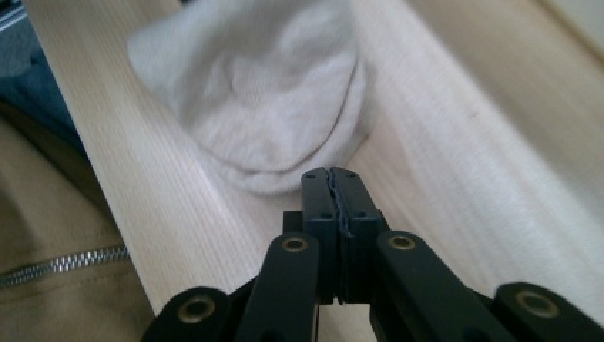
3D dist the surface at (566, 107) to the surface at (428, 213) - 7.3 cm
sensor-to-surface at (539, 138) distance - 12.6 cm
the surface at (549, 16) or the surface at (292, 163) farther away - The surface at (549, 16)
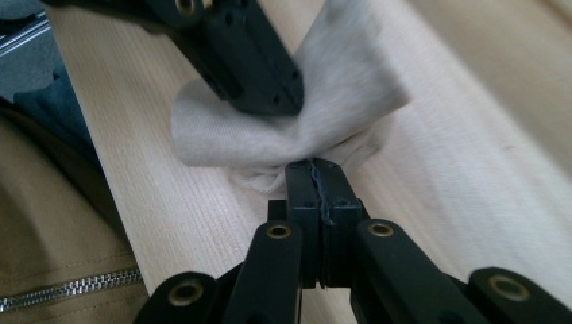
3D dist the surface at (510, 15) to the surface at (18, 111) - 32.5 cm
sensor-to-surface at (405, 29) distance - 13.7 cm
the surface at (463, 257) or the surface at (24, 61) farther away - The surface at (24, 61)
